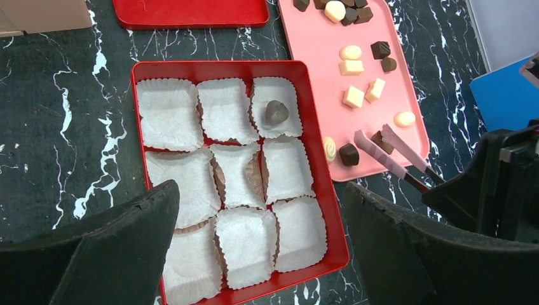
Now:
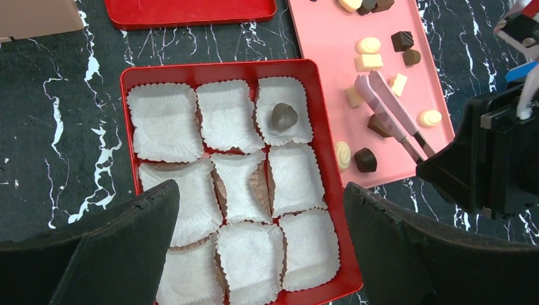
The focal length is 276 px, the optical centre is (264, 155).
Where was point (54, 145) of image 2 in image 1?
[62, 132]
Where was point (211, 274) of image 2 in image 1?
[210, 256]
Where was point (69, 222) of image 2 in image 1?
[75, 208]
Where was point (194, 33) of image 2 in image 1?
[195, 35]
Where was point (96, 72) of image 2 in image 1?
[103, 66]
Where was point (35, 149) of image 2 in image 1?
[45, 135]
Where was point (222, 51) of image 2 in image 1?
[220, 52]
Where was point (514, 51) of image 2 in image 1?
[476, 63]
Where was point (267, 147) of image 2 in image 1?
[261, 139]
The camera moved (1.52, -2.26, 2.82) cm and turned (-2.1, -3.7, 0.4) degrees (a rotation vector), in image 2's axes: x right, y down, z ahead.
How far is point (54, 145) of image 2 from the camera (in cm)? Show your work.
Same point in image 1: (62, 132)
Lens distortion: small
Without the rotation = (62, 132) rotated by (2.1, 3.7, -0.4) degrees = (87, 124)
Parallax in x = 87 - 54 = 33 px
Pixels from centre = 87 - 264 = -177 px
Depth = (focal length * move right - pixels from centre * move ahead) / parallax = (276 * 1.52 - (-177) * 2.82) / 33 = (419.52 - (-499.14)) / 33 = 918.66 / 33 = 27.8 cm
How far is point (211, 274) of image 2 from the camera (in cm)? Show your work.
Same point in image 1: (210, 256)
Lens distortion: small
Without the rotation = (210, 256) rotated by (2.1, 3.7, -0.4) degrees = (230, 244)
Parallax in y = 244 - 274 = -30 px
Pixels from centre = 244 - 155 = 89 px
Depth = (focal length * move down - pixels from centre * move ahead) / parallax = (276 * (-2.26) - 89 * 2.82) / (-30) = (-623.76 - 250.98) / (-30) = -874.74 / (-30) = 29.2 cm
